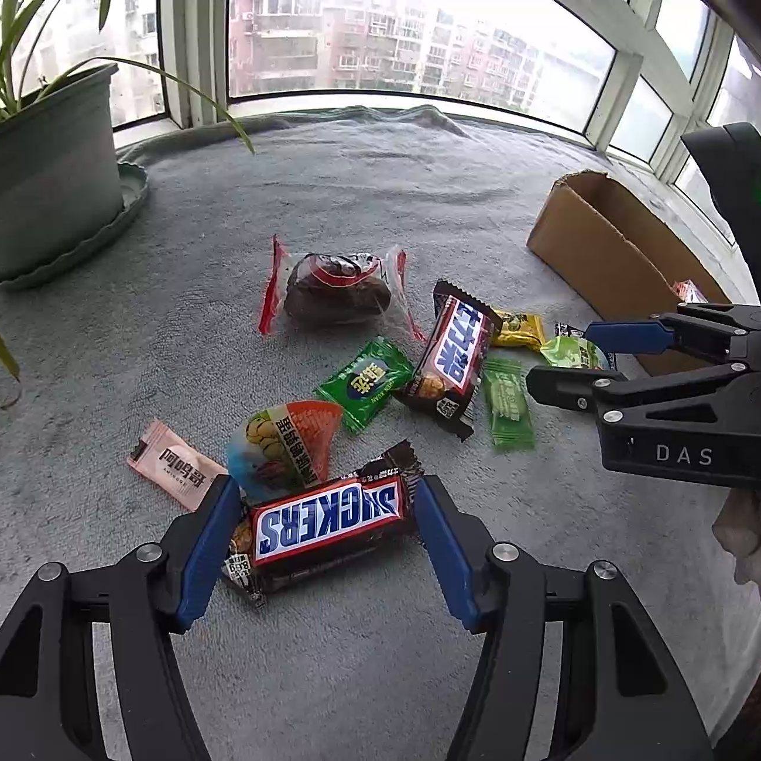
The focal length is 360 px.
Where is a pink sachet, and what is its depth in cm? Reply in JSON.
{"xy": [163, 455], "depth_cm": 12.9}
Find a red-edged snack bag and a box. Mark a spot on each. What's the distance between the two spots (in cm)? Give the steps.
Red-edged snack bag: at (309, 289), depth ≈ 15.1 cm
Box: at (605, 244), depth ≈ 16.9 cm
Gap across the image ≈ 19.6 cm
Depth gap = 16.9 - 15.1 = 1.8 cm
Straight-line distance = √(gap across the image² + depth gap²) = √(19.6² + 1.8²) = 19.7 cm
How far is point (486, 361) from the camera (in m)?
0.167
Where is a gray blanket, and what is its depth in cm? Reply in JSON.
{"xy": [355, 661], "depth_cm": 10.1}
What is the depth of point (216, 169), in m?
0.249
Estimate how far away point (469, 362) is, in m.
0.145
